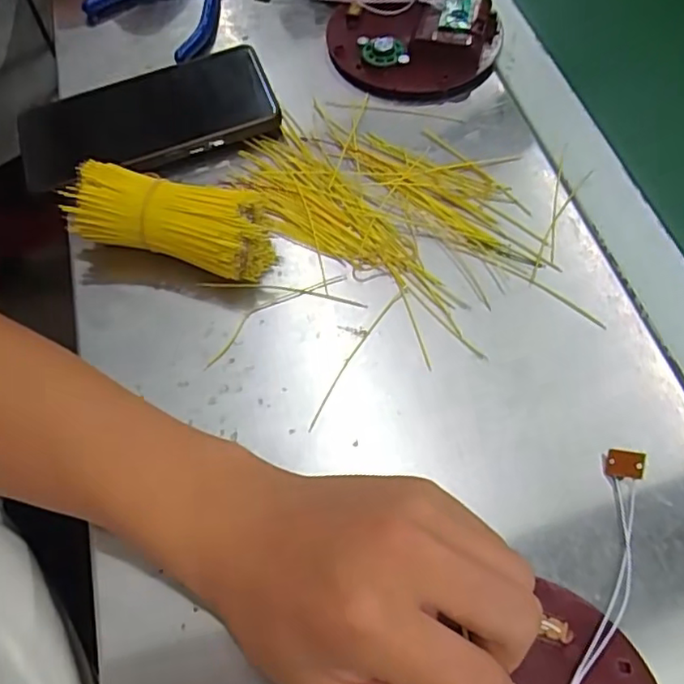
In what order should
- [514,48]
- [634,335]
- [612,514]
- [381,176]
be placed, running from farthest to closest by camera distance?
[514,48] > [381,176] > [634,335] > [612,514]

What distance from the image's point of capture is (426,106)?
40.6cm

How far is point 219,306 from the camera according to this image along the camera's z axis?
343 millimetres

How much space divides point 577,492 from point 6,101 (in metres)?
0.66

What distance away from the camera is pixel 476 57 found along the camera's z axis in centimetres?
40.5

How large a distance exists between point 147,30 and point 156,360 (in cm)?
42.5

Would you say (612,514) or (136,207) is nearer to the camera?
(612,514)

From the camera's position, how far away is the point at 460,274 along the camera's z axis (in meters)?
0.34

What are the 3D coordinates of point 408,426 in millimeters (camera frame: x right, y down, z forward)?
(33, 42, 300)

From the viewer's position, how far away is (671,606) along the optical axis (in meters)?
0.26

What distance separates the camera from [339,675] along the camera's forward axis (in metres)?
0.20

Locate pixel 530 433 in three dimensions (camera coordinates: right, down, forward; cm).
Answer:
(9.2, 4.5, 29.9)

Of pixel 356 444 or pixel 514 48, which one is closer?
pixel 356 444

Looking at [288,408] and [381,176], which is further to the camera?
[381,176]

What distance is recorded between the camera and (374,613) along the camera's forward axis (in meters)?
0.18

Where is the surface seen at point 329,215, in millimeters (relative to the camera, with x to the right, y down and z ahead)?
(-7, -75, 362)

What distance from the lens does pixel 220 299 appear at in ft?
1.14

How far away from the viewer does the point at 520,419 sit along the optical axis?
301 millimetres

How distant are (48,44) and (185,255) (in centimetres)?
44.8

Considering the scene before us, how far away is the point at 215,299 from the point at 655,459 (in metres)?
0.24

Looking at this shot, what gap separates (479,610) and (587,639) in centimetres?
7.8

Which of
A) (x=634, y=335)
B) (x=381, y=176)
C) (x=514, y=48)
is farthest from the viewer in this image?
(x=514, y=48)
